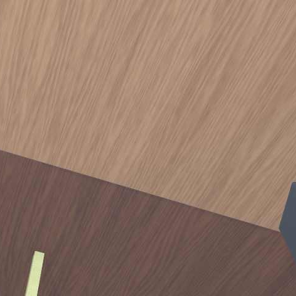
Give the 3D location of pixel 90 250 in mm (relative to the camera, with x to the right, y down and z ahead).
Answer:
(-261, 465, 1844)

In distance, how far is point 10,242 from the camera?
1.787 m

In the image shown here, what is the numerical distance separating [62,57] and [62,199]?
135.7 centimetres

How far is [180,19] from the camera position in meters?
0.353

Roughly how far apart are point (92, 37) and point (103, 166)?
140 mm

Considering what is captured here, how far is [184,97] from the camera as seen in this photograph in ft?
1.298

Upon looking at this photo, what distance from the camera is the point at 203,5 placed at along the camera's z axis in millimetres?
348

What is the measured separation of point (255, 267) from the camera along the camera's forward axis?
196.7 cm

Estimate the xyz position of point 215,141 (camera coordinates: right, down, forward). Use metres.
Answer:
(0.068, -0.007, 0.427)

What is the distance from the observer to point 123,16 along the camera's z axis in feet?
1.140

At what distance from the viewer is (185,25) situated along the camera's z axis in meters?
0.356

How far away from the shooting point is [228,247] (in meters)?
1.881

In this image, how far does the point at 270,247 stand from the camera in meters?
1.896

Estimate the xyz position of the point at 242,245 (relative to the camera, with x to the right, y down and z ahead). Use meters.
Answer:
(0.417, 0.434, 1.879)
